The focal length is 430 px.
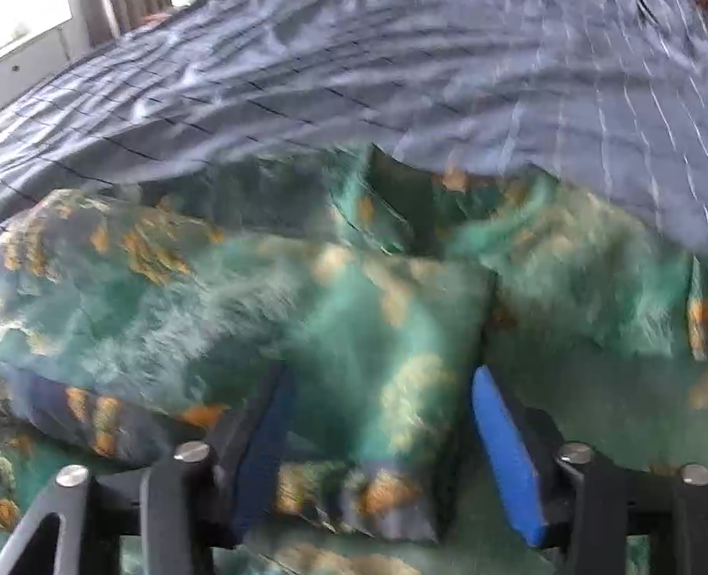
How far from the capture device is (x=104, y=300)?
23.6 centimetres

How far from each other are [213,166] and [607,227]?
0.975 feet

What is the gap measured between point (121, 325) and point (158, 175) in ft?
0.645

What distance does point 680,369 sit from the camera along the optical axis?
17.3 cm

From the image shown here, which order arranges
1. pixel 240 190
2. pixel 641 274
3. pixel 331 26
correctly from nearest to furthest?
pixel 641 274
pixel 240 190
pixel 331 26

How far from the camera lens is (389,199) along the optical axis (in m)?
0.288

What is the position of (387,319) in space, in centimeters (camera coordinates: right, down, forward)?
(1.5, 1.5, 20.1)

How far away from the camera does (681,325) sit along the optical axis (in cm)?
18.9

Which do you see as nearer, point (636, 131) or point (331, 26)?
point (636, 131)

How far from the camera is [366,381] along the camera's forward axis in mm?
180

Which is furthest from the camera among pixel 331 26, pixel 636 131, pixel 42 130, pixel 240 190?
pixel 331 26

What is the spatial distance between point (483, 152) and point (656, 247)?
0.183 m

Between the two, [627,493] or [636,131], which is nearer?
[627,493]

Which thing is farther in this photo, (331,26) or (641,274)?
(331,26)

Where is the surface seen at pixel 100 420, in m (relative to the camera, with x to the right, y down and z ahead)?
(-0.125, 0.067, 0.176)

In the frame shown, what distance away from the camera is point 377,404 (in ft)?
0.566

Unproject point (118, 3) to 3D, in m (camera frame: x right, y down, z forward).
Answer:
(-1.246, -1.408, 1.573)

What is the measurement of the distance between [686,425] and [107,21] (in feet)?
8.188

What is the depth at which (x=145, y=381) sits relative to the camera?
0.637 feet

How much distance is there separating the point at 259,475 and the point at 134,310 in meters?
0.187

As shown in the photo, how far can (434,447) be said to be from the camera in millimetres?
156

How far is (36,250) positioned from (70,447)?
0.539 feet

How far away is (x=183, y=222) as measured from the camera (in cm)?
28.0
